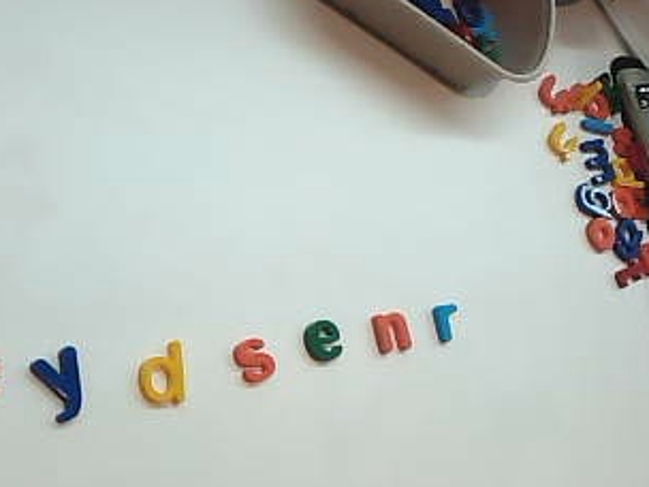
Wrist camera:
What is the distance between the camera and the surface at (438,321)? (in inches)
23.7
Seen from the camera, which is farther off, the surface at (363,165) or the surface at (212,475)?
surface at (363,165)
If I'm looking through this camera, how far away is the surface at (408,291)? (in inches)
23.6
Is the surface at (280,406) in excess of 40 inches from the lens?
No.
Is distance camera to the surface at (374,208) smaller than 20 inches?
No.
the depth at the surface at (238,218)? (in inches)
21.5
